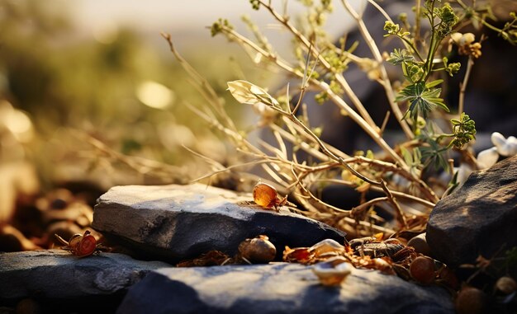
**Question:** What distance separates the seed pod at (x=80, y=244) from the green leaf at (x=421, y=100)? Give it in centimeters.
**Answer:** They're about 25.5 centimeters apart.

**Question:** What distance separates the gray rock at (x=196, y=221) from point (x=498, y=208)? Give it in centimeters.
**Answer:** They're about 20.2 centimeters apart.

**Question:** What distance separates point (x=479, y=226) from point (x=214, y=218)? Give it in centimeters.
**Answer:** They're about 17.8 centimeters apart.

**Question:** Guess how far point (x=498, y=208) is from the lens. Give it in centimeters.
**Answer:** Approximately 59.9 centimeters.

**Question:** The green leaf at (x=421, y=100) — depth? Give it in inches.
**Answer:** It's roughly 24.7 inches from the lens.

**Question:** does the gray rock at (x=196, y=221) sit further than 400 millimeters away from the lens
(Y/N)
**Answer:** Y.

